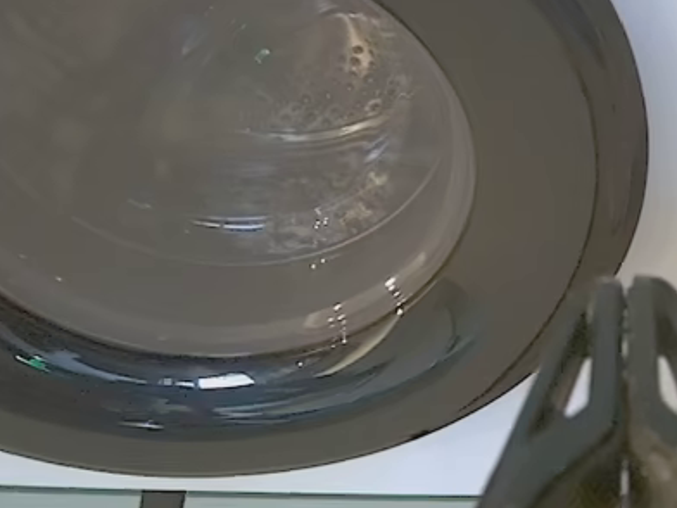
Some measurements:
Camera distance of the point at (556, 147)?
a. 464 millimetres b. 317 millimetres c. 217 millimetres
a.
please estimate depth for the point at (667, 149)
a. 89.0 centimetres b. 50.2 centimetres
b.
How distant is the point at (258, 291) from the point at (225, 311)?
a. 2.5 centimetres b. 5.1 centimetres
a.
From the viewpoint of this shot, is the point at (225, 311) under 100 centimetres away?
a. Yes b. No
a.
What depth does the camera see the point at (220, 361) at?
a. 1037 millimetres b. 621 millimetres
b.
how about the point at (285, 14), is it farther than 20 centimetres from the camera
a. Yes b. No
a.
